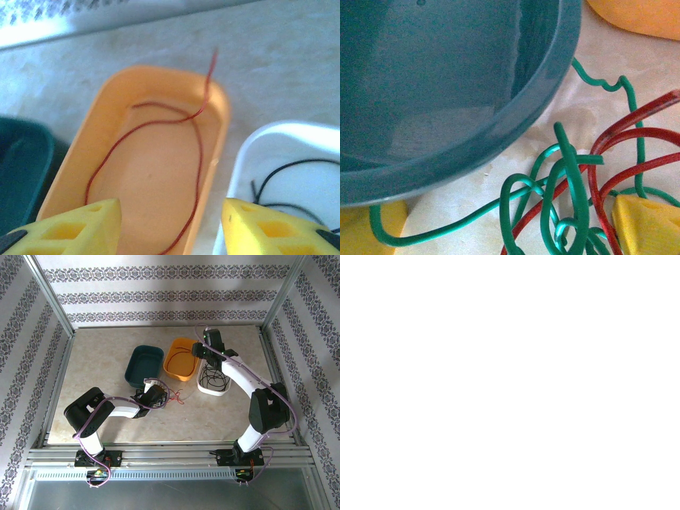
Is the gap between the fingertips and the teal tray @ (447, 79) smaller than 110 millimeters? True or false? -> true
